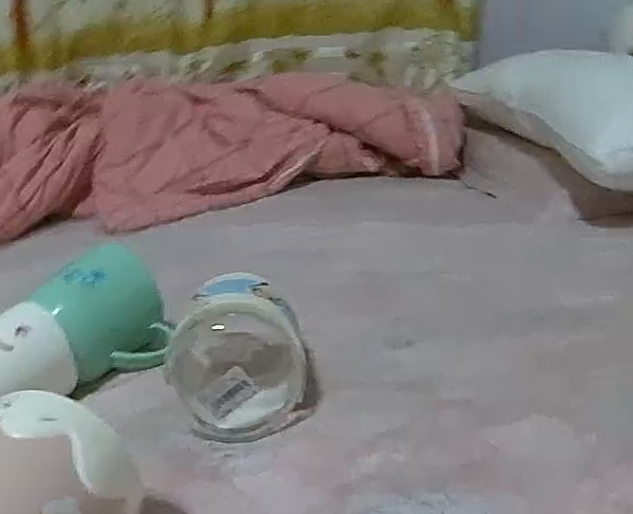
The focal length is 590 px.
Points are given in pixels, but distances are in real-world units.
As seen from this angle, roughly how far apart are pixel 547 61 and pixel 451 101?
286 mm

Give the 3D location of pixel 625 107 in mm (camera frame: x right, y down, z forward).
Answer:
(424, -234, 728)

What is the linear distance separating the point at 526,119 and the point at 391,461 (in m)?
0.812

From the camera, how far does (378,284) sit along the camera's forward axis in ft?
1.851

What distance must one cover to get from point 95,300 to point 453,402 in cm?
25.9

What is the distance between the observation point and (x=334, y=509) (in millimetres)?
247

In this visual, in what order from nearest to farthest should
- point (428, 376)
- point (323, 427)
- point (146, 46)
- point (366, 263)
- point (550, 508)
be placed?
point (550, 508) < point (323, 427) < point (428, 376) < point (366, 263) < point (146, 46)

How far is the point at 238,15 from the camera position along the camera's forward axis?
127.6 cm

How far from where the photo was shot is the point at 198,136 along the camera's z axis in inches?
43.32

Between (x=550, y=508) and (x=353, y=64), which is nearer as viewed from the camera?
(x=550, y=508)

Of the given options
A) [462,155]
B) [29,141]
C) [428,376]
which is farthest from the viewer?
[462,155]

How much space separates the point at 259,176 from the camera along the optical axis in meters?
1.068

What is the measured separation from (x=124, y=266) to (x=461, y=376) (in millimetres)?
262

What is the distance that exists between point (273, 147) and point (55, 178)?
41.5 cm

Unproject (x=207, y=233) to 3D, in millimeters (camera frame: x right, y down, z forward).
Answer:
(-156, -37, 835)

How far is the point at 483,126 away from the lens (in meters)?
1.197

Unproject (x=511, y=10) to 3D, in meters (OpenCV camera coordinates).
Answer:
(0.464, -0.646, 1.329)

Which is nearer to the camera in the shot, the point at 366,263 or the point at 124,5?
the point at 366,263

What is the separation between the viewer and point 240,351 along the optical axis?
0.324 m

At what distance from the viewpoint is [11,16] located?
1.215 metres

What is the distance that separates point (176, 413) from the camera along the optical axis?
0.356m

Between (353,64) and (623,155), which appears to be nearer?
(623,155)

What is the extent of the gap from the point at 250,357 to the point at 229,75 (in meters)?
1.114
